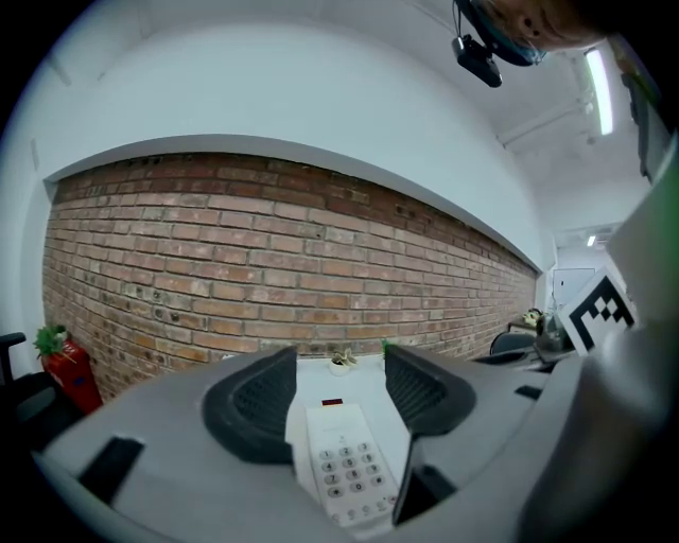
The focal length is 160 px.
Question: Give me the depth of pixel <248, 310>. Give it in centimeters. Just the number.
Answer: 45.8

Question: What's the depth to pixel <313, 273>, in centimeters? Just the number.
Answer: 52.7

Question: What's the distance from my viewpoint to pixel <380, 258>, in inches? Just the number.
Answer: 24.0

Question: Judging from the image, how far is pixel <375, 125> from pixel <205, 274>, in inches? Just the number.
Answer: 30.9

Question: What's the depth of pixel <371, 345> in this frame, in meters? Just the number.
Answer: 0.584

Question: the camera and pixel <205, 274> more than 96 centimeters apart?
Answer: No

